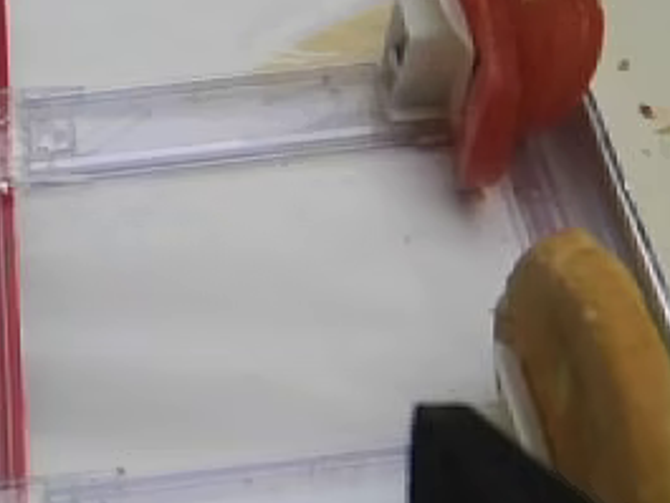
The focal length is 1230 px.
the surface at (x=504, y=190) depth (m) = 0.37
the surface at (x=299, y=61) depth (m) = 0.38
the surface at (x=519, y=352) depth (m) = 0.29
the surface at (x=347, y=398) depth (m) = 0.33
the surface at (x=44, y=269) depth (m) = 0.34
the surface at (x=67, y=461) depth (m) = 0.32
